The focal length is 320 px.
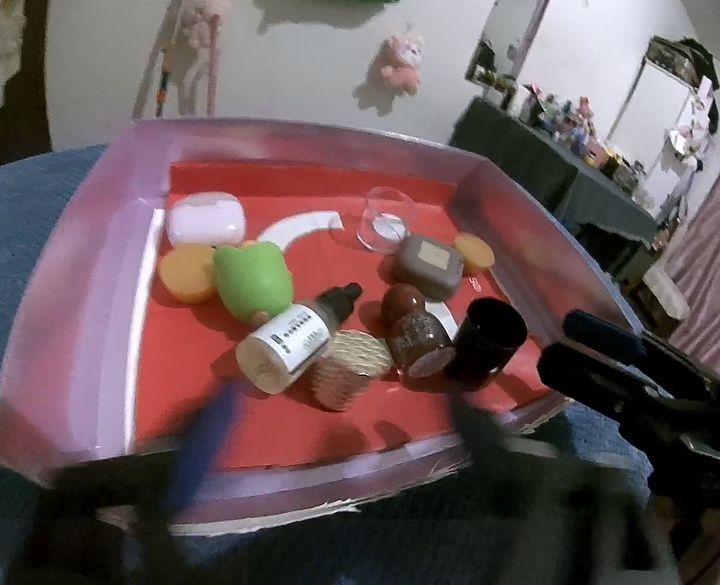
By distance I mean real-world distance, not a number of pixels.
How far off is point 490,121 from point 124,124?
4.975ft

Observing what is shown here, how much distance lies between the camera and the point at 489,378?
6.61 inches

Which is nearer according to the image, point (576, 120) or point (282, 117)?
point (282, 117)

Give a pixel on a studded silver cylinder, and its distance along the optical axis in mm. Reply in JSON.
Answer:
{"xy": [348, 370], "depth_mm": 131}

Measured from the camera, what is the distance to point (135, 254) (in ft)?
0.565

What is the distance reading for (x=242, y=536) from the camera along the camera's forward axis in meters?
0.096

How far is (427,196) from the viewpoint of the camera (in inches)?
11.67

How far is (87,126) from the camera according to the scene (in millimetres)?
826

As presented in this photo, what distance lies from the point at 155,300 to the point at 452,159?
0.884 feet

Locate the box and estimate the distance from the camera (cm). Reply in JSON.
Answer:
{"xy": [80, 296], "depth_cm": 11.2}

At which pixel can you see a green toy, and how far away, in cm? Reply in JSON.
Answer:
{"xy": [251, 281], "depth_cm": 14.4}

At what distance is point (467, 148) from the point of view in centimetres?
132.6

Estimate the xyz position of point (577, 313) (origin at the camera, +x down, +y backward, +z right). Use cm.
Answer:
(1.2, -16.0, 12.9)

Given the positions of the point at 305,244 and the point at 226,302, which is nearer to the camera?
the point at 226,302

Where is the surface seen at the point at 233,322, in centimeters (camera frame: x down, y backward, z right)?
(1.6, -16.4, -6.7)

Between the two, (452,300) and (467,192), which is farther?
(467,192)

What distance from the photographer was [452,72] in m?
1.139

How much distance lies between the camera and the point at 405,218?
10.98 inches

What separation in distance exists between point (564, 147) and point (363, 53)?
0.984 m

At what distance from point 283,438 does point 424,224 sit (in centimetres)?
21.5
